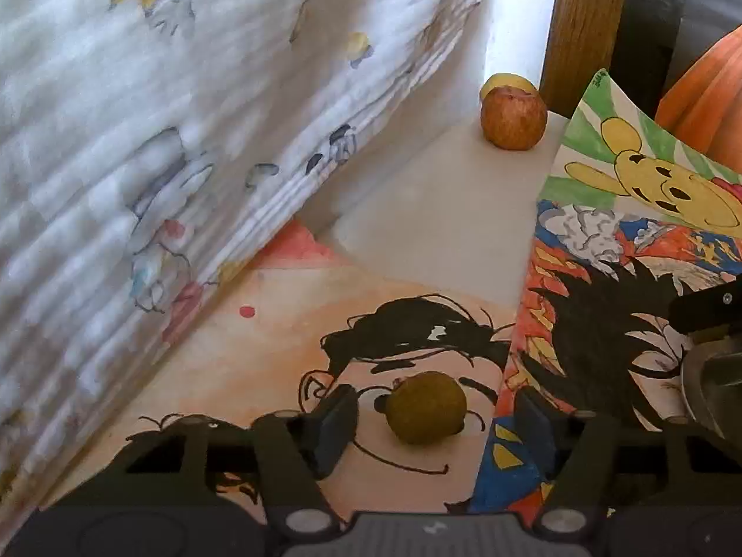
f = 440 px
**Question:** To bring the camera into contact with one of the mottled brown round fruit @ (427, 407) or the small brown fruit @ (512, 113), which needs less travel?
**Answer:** The mottled brown round fruit.

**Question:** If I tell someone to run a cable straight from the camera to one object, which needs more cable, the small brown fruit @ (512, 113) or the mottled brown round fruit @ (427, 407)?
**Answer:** The small brown fruit.

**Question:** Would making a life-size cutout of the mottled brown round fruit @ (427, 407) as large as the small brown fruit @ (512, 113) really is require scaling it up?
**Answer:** Yes.

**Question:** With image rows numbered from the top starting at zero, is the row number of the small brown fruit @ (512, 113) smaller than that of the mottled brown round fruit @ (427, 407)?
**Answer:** Yes.

